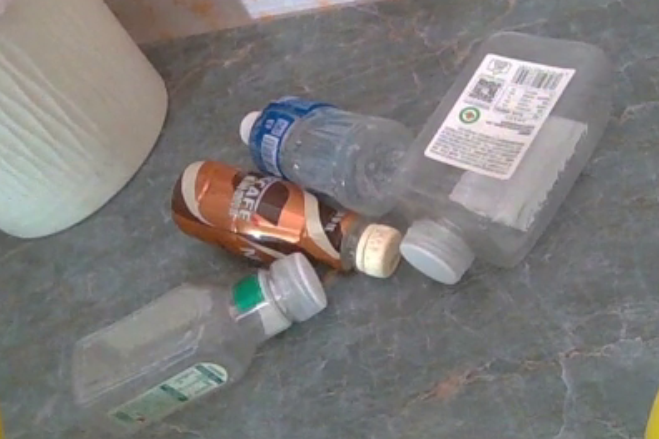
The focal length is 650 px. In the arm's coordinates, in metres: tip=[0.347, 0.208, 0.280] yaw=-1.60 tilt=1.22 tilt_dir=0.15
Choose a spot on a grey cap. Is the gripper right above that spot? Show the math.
Grey cap: at (300, 288)
Spot straight below the gripper: below the image
Gap right in the image ≈ -0.120 m
Gap up in the image ≈ 0.170 m
Image right, in the arm's axes = (cos(yaw), sin(yaw)) = (cos(-1.60), sin(-1.60)) = (-0.029, -1.000)
Image up, in the arm's axes = (-sin(yaw), cos(yaw)) = (1.000, -0.029)
Move = gap right * image right + gap up * image up = -0.120 * (-0.029, -1.000) + 0.170 * (1.000, -0.029) = (0.173, 0.115) m
Target = tip + move = (0.347, 0.208) + (0.173, 0.115) = (0.520, 0.323) m
Distance to move = sqrt(0.173^2 + 0.115^2) = 0.208 m
Lined up (within 0.02 m)? 0.208 >= 0.02, so no
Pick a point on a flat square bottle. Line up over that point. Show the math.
Flat square bottle: at (506, 150)
Spot straight below the gripper: below the image
Gap right in the image ≈ 0.016 m
Gap up in the image ≈ 0.220 m
Image right, in the arm's axes = (cos(yaw), sin(yaw)) = (cos(-1.60), sin(-1.60)) = (-0.029, -1.000)
Image up, in the arm's axes = (-sin(yaw), cos(yaw)) = (1.000, -0.029)
Move = gap right * image right + gap up * image up = 0.016 * (-0.029, -1.000) + 0.220 * (1.000, -0.029) = (0.220, -0.022) m
Target = tip + move = (0.347, 0.208) + (0.220, -0.022) = (0.567, 0.186) m
Distance to move = sqrt(0.220^2 + (-0.022)^2) = 0.221 m
Lined up before moving (within 0.02 m)? 0.221 >= 0.02, so no
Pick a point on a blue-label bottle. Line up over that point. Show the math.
Blue-label bottle: at (315, 147)
Spot straight below the gripper: below the image
Gap right in the image ≈ -0.098 m
Gap up in the image ≈ 0.255 m
Image right, in the arm's axes = (cos(yaw), sin(yaw)) = (cos(-1.60), sin(-1.60)) = (-0.029, -1.000)
Image up, in the arm's axes = (-sin(yaw), cos(yaw)) = (1.000, -0.029)
Move = gap right * image right + gap up * image up = -0.098 * (-0.029, -1.000) + 0.255 * (1.000, -0.029) = (0.258, 0.091) m
Target = tip + move = (0.347, 0.208) + (0.258, 0.091) = (0.605, 0.299) m
Distance to move = sqrt(0.258^2 + 0.091^2) = 0.274 m
Lined up before moving (within 0.02 m)? 0.274 >= 0.02, so no
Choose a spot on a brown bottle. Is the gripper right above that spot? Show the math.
Brown bottle: at (267, 212)
Spot straight below the gripper: below the image
Gap right in the image ≈ -0.140 m
Gap up in the image ≈ 0.225 m
Image right, in the arm's axes = (cos(yaw), sin(yaw)) = (cos(-1.60), sin(-1.60)) = (-0.029, -1.000)
Image up, in the arm's axes = (-sin(yaw), cos(yaw)) = (1.000, -0.029)
Move = gap right * image right + gap up * image up = -0.140 * (-0.029, -1.000) + 0.225 * (1.000, -0.029) = (0.229, 0.133) m
Target = tip + move = (0.347, 0.208) + (0.229, 0.133) = (0.576, 0.341) m
Distance to move = sqrt(0.229^2 + 0.133^2) = 0.265 m
Lined up (within 0.02 m)? 0.265 >= 0.02, so no
